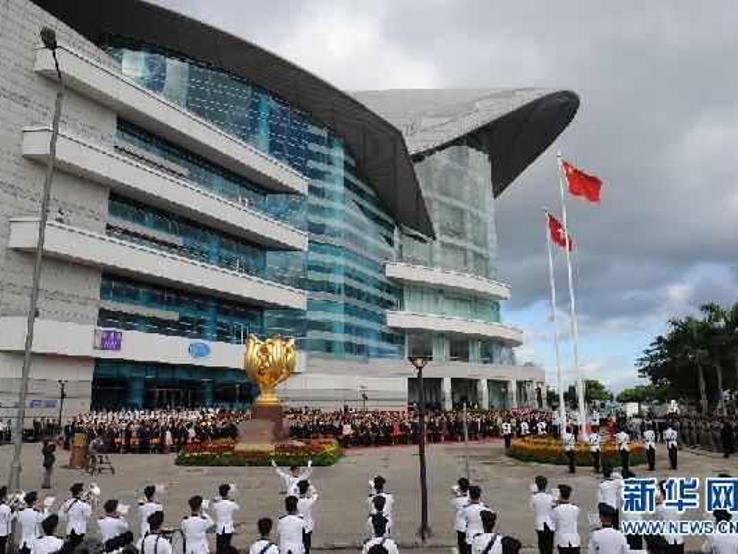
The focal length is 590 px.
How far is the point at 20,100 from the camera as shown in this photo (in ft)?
129

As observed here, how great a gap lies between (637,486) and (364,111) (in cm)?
5941

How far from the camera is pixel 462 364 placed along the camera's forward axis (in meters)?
75.2

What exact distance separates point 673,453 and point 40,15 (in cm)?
4718

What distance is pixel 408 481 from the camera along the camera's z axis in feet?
72.0

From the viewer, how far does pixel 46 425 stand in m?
37.3

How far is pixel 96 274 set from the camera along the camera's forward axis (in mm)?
43580

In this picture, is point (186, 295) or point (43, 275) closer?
point (43, 275)

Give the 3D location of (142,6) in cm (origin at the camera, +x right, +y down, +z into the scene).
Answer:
(-1980, -2360, 5104)

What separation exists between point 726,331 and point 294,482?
56249 mm

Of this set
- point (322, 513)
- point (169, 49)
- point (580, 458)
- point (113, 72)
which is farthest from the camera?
point (169, 49)

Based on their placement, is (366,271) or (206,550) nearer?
(206,550)

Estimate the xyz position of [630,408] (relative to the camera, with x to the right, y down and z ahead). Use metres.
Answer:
(31.82, 16.05, 73.14)

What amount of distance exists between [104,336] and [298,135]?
32.5 meters

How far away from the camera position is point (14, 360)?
38.0m

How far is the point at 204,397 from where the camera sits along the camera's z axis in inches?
2062

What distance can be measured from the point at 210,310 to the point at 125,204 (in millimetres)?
12379

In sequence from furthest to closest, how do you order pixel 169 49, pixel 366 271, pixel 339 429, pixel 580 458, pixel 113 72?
1. pixel 366 271
2. pixel 169 49
3. pixel 113 72
4. pixel 339 429
5. pixel 580 458

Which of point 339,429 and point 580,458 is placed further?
point 339,429

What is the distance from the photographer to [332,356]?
6210 centimetres

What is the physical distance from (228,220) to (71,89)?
52.6ft

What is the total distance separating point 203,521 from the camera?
361 inches

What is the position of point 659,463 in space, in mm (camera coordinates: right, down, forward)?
(12842, 8223, 26597)
